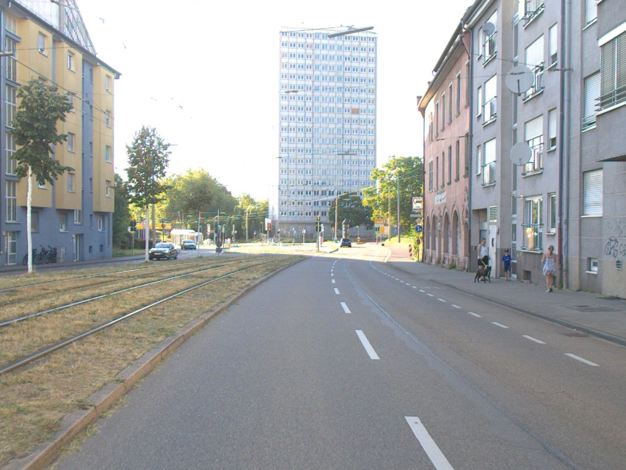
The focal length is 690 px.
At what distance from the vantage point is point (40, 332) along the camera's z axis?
32.0 ft

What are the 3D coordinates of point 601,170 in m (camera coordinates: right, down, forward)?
(8.30, -1.76, 20.29)

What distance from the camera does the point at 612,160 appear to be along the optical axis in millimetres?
17913

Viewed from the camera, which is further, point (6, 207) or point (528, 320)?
point (6, 207)

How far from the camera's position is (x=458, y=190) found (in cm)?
3955

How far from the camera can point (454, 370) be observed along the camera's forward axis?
8442 mm

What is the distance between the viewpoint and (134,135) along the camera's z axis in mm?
42856

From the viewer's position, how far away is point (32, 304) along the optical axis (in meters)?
13.6

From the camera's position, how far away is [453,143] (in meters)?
41.7

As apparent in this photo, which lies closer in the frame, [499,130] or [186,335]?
[186,335]

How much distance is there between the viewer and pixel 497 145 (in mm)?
30931

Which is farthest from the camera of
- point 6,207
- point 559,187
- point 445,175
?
point 445,175

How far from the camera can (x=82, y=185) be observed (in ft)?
175

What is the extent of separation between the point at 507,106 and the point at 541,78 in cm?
478

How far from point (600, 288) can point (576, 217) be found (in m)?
2.54

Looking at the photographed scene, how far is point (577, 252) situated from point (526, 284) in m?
3.43

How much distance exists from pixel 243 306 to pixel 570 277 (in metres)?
11.6

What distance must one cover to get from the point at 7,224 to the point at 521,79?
30726 millimetres

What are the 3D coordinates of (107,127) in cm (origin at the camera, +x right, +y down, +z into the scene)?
(-1713, -855, 5703)

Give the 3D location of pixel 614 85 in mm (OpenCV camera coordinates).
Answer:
(7380, -3498, 17285)

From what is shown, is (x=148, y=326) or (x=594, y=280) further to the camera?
(x=594, y=280)

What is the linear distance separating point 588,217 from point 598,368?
42.6 ft

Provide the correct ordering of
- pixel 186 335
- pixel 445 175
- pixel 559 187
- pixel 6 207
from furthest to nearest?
pixel 445 175 > pixel 6 207 > pixel 559 187 > pixel 186 335
